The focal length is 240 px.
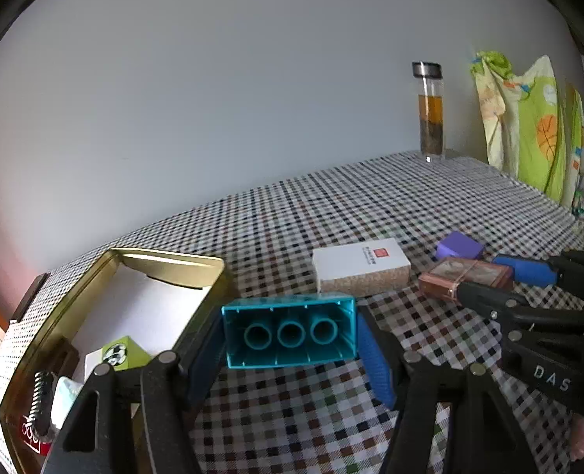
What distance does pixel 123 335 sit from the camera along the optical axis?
0.556 ft

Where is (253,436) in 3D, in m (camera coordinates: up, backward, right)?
(-0.116, -0.101, -0.022)

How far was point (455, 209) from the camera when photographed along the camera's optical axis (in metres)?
0.26

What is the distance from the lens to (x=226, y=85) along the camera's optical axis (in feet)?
1.04

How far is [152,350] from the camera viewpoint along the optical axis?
0.507ft

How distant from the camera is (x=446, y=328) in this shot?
135mm

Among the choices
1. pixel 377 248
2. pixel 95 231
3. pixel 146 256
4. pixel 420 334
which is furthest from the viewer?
pixel 95 231

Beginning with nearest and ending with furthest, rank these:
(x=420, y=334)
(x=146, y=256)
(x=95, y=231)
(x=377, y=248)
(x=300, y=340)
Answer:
1. (x=300, y=340)
2. (x=420, y=334)
3. (x=377, y=248)
4. (x=146, y=256)
5. (x=95, y=231)

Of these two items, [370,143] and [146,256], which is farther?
[370,143]

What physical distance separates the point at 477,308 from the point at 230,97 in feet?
1.34

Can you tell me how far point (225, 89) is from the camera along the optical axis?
32.1cm

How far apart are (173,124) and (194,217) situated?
6.47 inches

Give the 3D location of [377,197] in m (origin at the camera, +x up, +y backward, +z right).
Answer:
(0.056, -0.313, 0.118)

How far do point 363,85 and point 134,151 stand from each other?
1.403 ft

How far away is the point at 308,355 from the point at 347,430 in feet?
0.18

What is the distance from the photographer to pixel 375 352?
78mm

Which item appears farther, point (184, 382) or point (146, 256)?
point (146, 256)

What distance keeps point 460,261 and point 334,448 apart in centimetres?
15.6

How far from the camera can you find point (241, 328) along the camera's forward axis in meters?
0.11

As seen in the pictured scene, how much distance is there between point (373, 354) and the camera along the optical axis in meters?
0.08

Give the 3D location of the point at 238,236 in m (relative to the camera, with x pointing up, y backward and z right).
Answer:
(0.000, -0.288, -0.065)

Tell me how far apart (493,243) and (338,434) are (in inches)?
9.43

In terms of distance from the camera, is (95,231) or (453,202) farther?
(95,231)
